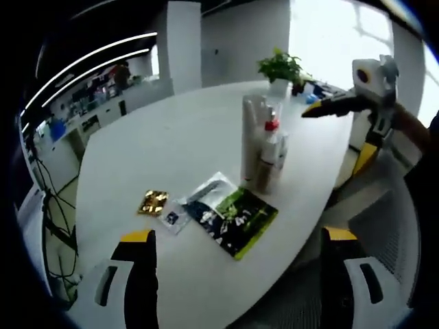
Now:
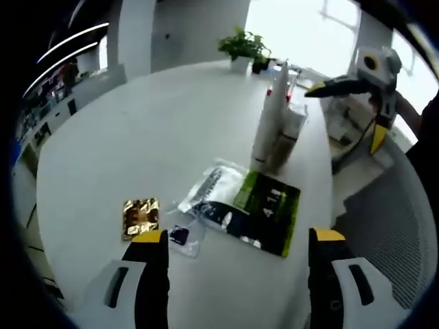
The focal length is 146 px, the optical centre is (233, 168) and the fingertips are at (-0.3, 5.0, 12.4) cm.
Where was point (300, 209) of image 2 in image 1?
[271, 226]
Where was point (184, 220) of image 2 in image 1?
[179, 210]
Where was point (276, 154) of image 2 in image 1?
[260, 176]
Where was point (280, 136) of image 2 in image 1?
[259, 160]
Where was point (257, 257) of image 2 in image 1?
[217, 252]
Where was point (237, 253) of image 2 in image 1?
[204, 244]
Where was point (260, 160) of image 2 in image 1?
[246, 179]
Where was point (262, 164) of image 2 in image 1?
[248, 182]
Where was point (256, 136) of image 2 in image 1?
[242, 158]
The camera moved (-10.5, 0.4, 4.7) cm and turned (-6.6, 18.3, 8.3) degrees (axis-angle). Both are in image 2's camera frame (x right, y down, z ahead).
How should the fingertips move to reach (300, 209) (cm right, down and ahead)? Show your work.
Match in image 1: (271, 226)
Lens distortion: small
Corrected for the turn = (271, 226) rotated by (6.6, -18.3, -8.3) degrees = (229, 203)
Shift in x = 229 - 300 = -71 px
Pixels from centre = 229 - 233 = -4 px
Depth = (focal length * move right - pixels from centre * move ahead) / shift = (146 * (-10.5) - (-4) * 4.7) / (-71) = (-1533 - (-18.8)) / (-71) = -1514.2 / (-71) = 21.3 cm
Right of the camera: about 10.9 cm
Down from the camera: about 6.6 cm
Offset = (right, down, depth) - fingertips = (10.9, 6.6, 21.3) - (-0.3, 5.0, 12.4) = (11.2, 1.6, 8.9) cm
Between the fingers? no
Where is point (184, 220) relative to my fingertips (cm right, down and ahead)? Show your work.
Match in image 1: (179, 210)
Lens distortion: small
Corrected for the turn = (179, 210) rotated by (6.6, -18.3, -8.3) degrees = (127, 210)
Shift in x = 127 - 184 = -57 px
Pixels from centre = 127 - 233 = -106 px
Depth = (focal length * move right - pixels from centre * move ahead) / shift = (146 * (-10.5) - (-106) * 4.7) / (-57) = (-1533 - (-498.2)) / (-57) = -1034.8 / (-57) = 18.2 cm
Right of the camera: about -6.6 cm
Down from the camera: about 7.0 cm
Offset = (right, down, depth) - fingertips = (-6.6, 7.0, 18.2) - (-0.3, 5.0, 12.4) = (-6.3, 2.0, 5.8) cm
Between the fingers? no
